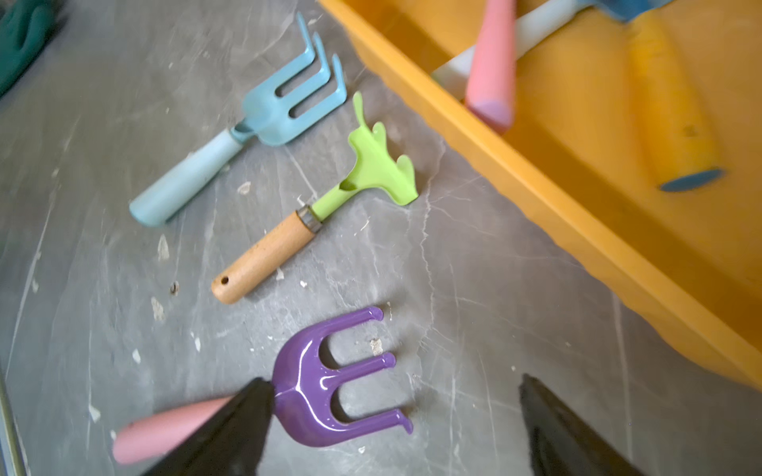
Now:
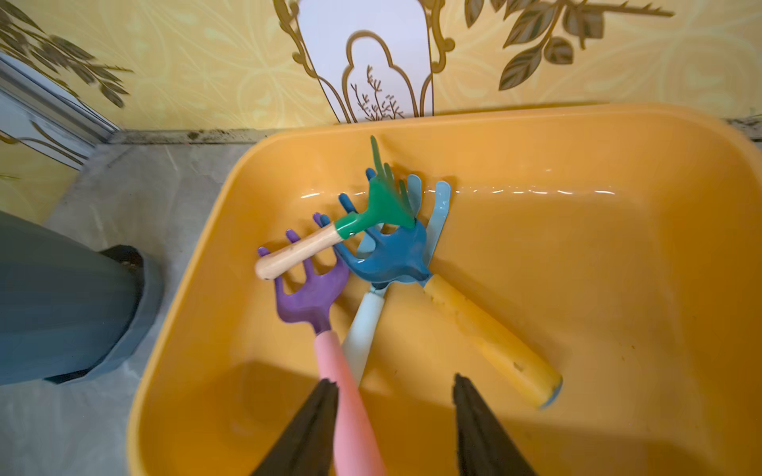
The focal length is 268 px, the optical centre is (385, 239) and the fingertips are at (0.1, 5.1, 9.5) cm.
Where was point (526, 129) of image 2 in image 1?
out of view
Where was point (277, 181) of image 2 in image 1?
out of view
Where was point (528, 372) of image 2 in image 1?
[698, 140]
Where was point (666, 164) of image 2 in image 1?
out of view
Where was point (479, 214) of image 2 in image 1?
out of view
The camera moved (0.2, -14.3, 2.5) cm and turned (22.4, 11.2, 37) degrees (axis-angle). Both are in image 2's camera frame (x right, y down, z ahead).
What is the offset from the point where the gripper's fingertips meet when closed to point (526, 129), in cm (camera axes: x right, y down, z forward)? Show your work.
Match in image 1: out of view, so can't triangulate
Depth ≈ 19.8 cm
Right of the camera ≈ 10.4 cm
Down from the camera ≈ -7.6 cm
From the fingertips = (right, down, depth) − fingertips = (10.4, -7.6, 19.8) − (0.1, 5.1, 9.5) = (10.3, -12.7, 10.3) cm
Would closing now pinch that exact spot? no
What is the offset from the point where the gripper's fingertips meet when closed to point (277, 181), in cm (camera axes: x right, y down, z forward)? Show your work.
Match in image 1: out of view, so can't triangulate
Depth ≈ 26.1 cm
Right of the camera ≈ -10.6 cm
Down from the camera ≈ -5.3 cm
From the fingertips = (right, down, depth) − fingertips = (-10.6, -5.3, 26.1) − (0.1, 5.1, 9.5) = (-10.7, -10.4, 16.6) cm
Would closing now pinch that exact spot? no
